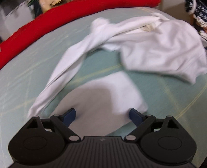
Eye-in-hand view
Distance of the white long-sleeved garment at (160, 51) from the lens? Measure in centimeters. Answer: About 18.9 cm.
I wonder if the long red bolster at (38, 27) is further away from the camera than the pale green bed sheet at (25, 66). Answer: Yes.
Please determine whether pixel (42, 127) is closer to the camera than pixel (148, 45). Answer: Yes.
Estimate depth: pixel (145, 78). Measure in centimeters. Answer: About 16.0 cm.
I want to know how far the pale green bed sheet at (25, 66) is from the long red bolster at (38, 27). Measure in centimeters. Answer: About 30.9 cm.
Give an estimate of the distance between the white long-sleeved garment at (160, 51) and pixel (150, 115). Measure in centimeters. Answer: About 17.5 cm.
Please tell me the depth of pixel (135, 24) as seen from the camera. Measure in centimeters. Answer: About 21.8 cm.
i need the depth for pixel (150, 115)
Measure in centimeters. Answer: About 9.5 cm.
